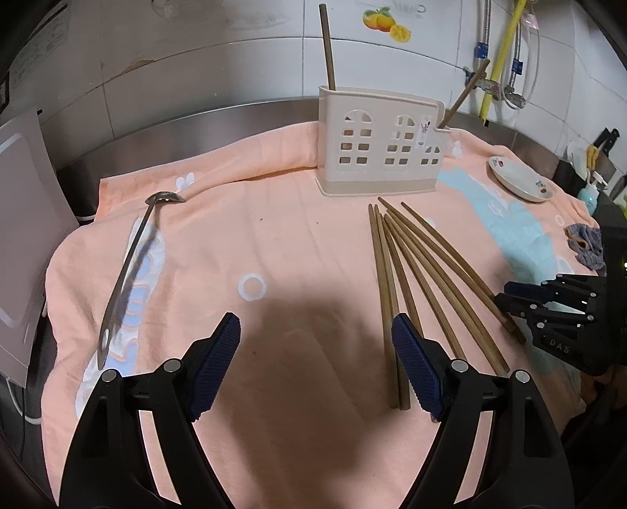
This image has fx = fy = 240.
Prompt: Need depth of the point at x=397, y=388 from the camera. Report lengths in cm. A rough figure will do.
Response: 15

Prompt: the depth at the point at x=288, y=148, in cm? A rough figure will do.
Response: 33

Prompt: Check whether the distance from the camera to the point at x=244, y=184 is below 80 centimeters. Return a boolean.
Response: true

